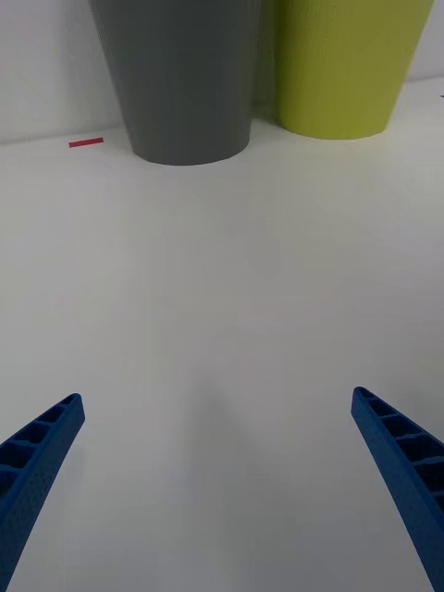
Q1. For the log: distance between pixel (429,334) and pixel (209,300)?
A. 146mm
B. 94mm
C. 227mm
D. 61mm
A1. A

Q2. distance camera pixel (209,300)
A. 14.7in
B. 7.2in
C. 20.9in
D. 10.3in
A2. D

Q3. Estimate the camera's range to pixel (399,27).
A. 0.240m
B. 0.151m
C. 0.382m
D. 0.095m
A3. C

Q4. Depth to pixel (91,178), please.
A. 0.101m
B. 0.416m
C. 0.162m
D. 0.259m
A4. B

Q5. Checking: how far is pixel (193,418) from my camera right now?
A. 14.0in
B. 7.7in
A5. B

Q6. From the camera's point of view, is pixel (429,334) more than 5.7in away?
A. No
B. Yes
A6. B

